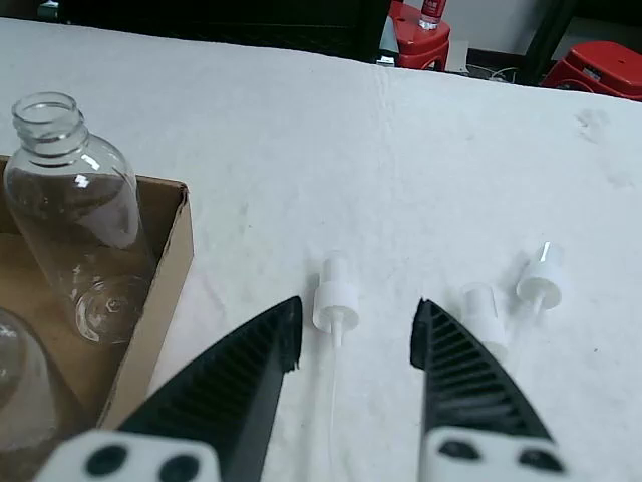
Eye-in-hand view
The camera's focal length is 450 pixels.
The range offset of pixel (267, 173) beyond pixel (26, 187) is 0.166 m.
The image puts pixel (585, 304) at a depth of 0.291 m.
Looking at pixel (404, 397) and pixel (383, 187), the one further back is pixel (383, 187).
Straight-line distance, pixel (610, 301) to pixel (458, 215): 0.112 m.
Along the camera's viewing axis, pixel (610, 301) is 0.297 m out.
